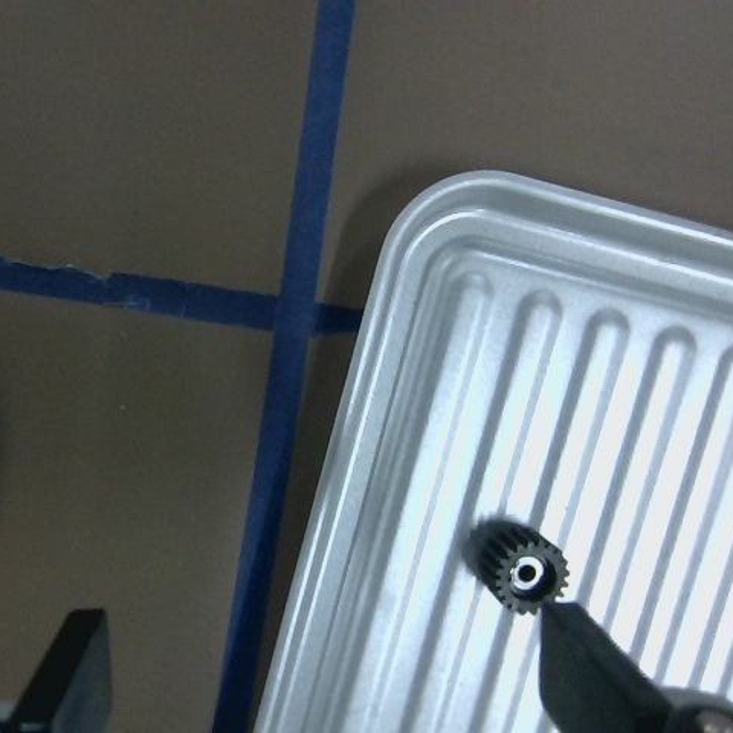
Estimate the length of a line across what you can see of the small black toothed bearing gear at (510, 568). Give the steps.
Actual size ≈ 2.0 cm
Edges: (490, 589), (543, 536)
Size in the image = √((543 - 490)² + (589 - 536)²) = 75 px
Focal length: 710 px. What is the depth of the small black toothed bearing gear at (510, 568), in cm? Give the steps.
Distance from the camera = focal length · actual size / size in the image = 710 · 2.0 / 75 = 18.9 cm
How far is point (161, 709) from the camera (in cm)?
20.5
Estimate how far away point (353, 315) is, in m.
0.198
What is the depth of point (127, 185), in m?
0.194
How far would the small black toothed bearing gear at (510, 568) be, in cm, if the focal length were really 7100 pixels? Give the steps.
Distance from the camera = focal length · actual size / size in the image = 7100 · 2.0 / 75 = 189.3 cm
